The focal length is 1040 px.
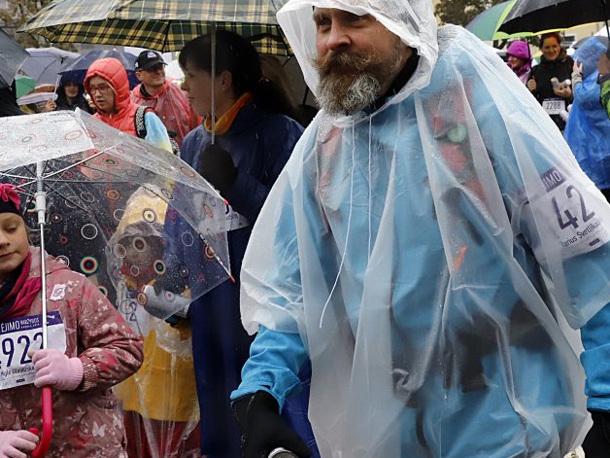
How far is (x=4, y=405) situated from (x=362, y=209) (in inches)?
52.7

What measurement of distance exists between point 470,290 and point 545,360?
0.81 feet

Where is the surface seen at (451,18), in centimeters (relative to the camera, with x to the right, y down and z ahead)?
(529, -760, 3738)

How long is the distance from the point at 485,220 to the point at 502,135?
0.64 ft

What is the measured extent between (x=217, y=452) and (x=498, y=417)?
1.81m

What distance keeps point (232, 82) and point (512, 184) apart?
1.83 m

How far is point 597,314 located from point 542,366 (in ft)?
0.56

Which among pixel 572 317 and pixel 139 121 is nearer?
pixel 572 317

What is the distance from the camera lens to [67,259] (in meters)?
3.52

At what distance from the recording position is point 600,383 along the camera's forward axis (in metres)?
2.16

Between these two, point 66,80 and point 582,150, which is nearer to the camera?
point 582,150

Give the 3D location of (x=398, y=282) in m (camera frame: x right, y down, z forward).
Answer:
(0.20, 0.12, 2.26)

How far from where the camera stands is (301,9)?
8.65ft

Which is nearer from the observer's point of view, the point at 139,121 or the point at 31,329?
the point at 31,329

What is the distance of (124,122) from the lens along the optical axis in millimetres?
6150

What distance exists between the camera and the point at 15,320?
3.03 meters

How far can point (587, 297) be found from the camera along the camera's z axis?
2227 millimetres

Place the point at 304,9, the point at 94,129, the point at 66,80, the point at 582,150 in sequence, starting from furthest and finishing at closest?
the point at 66,80, the point at 582,150, the point at 94,129, the point at 304,9

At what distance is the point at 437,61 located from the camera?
2349 millimetres

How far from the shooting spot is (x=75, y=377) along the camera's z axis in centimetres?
296

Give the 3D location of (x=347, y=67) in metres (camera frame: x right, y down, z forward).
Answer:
(0.10, -0.37, 2.36)

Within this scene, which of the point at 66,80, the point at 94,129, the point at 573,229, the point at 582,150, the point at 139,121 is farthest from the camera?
the point at 66,80

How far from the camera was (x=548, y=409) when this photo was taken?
2.26 meters
